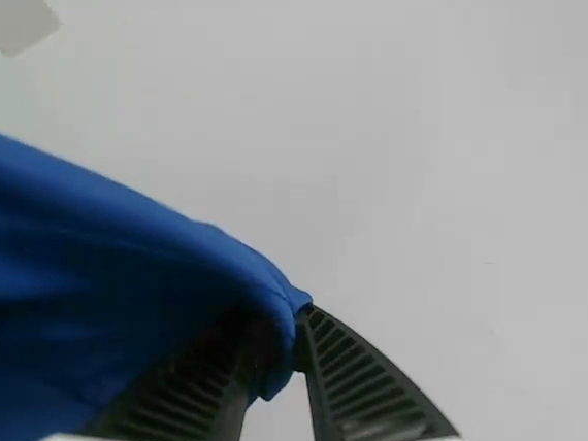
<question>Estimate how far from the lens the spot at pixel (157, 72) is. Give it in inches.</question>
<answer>That's 14.7in.</answer>
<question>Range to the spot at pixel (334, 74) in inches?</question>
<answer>Close to 15.3in.</answer>
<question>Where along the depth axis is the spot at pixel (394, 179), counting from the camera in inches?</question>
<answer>It's 15.3in away.</answer>
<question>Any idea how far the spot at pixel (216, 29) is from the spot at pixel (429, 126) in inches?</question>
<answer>My estimate is 7.7in.</answer>
